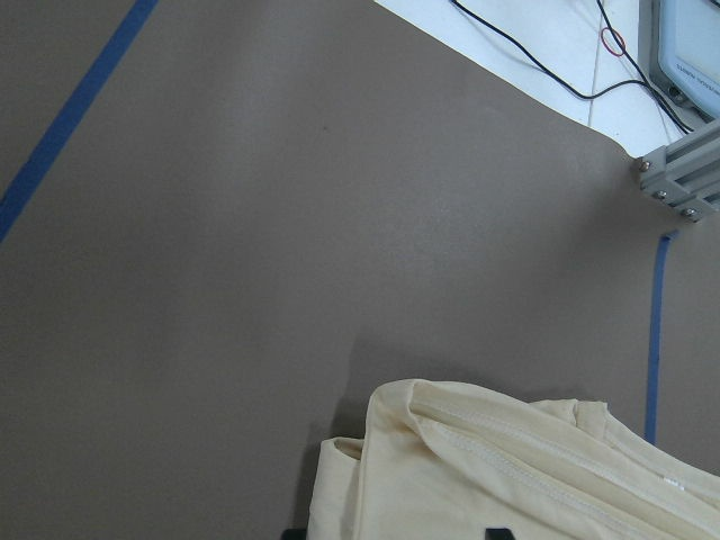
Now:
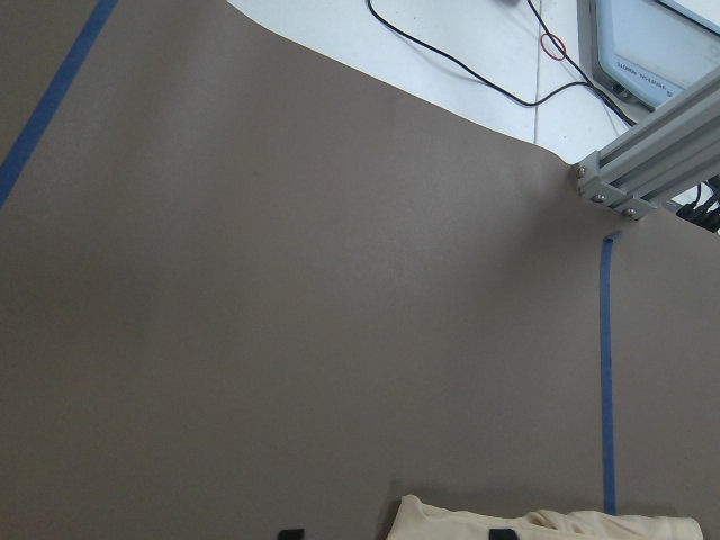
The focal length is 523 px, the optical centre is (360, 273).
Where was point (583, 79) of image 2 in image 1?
[640, 78]
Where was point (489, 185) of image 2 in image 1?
[553, 168]
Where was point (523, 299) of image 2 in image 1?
[578, 288]
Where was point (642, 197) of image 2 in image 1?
[705, 198]
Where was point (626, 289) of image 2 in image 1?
[678, 290]
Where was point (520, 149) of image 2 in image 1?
[585, 136]
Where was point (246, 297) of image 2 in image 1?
[309, 252]
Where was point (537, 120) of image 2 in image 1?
[591, 114]
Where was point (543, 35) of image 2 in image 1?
[604, 29]
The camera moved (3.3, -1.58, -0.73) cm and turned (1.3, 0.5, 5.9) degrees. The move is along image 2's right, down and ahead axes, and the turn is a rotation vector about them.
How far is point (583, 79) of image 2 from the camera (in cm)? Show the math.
In image 1: (640, 78)
Lens distortion: small
Corrected for the turn = (640, 78) rotated by (-1.3, -0.5, -5.9) degrees = (611, 65)
Parallax in x = 611 - 583 = 28 px
Pixels from centre = 611 - 360 = 251 px
Depth = (focal length * move right - pixels from centre * move ahead) / parallax = (523 * 3.3 - 251 * (-0.73)) / 28 = (1725.9 - (-183.23)) / 28 = 1909.13 / 28 = 68.2 cm
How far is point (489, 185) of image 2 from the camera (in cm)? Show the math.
In image 1: (553, 168)
Lens distortion: small
Corrected for the turn = (553, 168) rotated by (-1.3, -0.5, -5.9) degrees = (536, 162)
Parallax in x = 536 - 489 = 47 px
Pixels from centre = 536 - 360 = 176 px
Depth = (focal length * move right - pixels from centre * move ahead) / parallax = (523 * 3.3 - 176 * (-0.73)) / 47 = (1725.9 - (-128.48)) / 47 = 1854.38 / 47 = 39.5 cm
